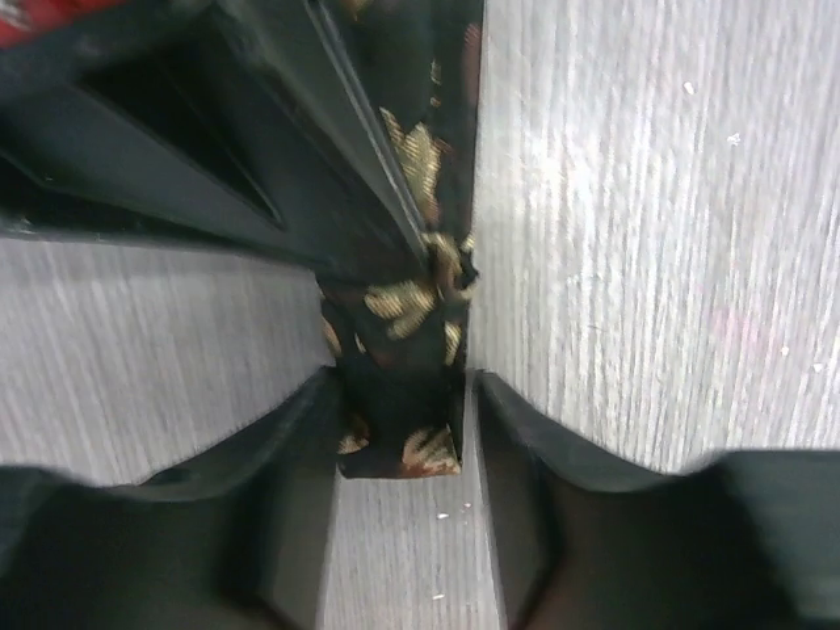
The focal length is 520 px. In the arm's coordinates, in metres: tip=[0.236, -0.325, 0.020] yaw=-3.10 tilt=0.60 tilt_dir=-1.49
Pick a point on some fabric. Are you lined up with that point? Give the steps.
Fabric: pixel (395, 337)
Spot straight below the gripper: (409, 380)
Offset right in the picture ~ -0.002 m
Offset up in the picture ~ 0.016 m
Picture right, in the arm's axes = (cos(yaw), sin(yaw)) = (cos(-3.10), sin(-3.10)) = (-0.999, -0.042)
Picture up, in the arm's axes = (-sin(yaw), cos(yaw)) = (0.042, -0.999)
Move = offset right * picture right + offset up * picture up = -0.002 * (-0.999, -0.042) + 0.016 * (0.042, -0.999) = (0.003, -0.016) m
Target = tip + move = (0.236, -0.325) + (0.003, -0.016) = (0.239, -0.341) m
Length of the move = sqrt(0.003**2 + (-0.016)**2) = 0.016 m
Lined up (within 0.02 m)? 0.016 < 0.02, so yes
